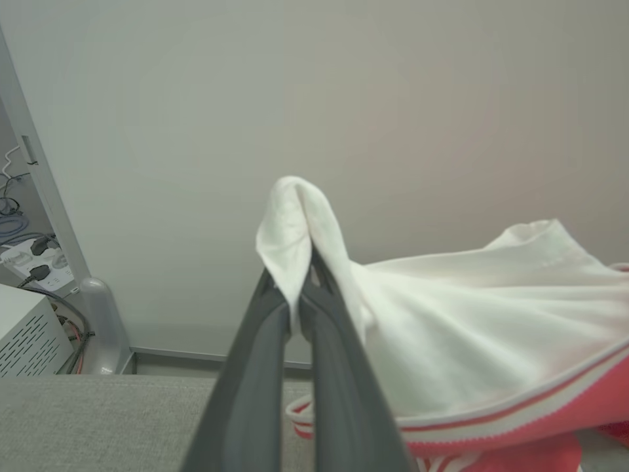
Prompt: How far is the surface at (170, 283) from where the picture was taken? A rough figure will do.
Response: 417 mm

Prompt: Locate a plain pale wall and estimate the distance from the camera (millimetres).
Response: (322, 98), 277 mm

Prompt: Report the point-to-point distance between the surface at (373, 256) and the surface at (272, 65). A rough figure will do.
Response: 236 mm

